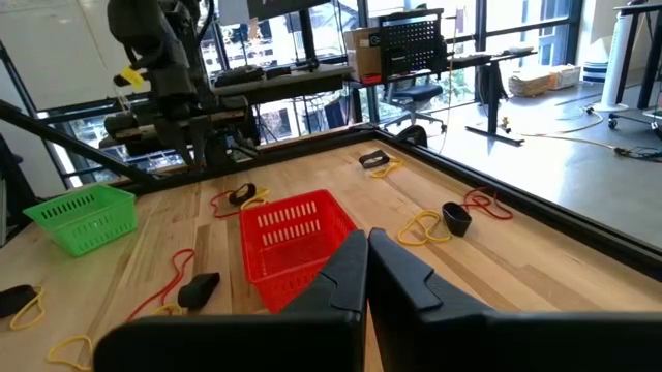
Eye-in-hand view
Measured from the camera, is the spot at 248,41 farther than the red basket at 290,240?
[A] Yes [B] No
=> A
